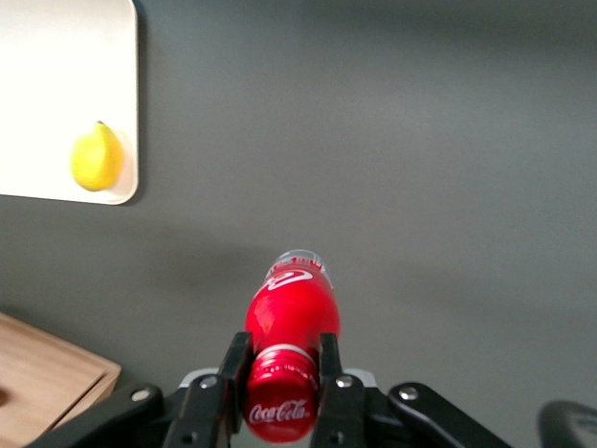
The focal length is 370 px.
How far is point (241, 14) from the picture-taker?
440 mm

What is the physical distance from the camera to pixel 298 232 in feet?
1.614

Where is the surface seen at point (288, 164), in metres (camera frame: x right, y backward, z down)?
(-0.013, -0.474, -0.077)

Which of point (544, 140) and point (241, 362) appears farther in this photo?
point (544, 140)

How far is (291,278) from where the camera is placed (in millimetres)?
184

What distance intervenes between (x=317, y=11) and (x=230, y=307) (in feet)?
1.303

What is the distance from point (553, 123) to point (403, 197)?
20.6cm

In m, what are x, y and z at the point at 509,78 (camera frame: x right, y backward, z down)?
(0.258, -0.444, -0.177)

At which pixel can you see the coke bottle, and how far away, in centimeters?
(289,326), 15.0 centimeters

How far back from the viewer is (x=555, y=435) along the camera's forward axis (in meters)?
0.541

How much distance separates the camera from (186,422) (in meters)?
0.086

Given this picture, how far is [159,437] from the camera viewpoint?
0.079 meters

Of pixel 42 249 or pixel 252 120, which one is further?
pixel 42 249

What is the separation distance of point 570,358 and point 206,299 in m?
0.527

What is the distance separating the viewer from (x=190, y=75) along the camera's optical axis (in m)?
0.456

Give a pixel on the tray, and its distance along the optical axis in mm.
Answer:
(51, 111), 470 mm

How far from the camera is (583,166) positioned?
0.462 meters

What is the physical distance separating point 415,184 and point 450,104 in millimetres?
105

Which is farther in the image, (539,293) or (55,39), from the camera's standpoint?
(539,293)
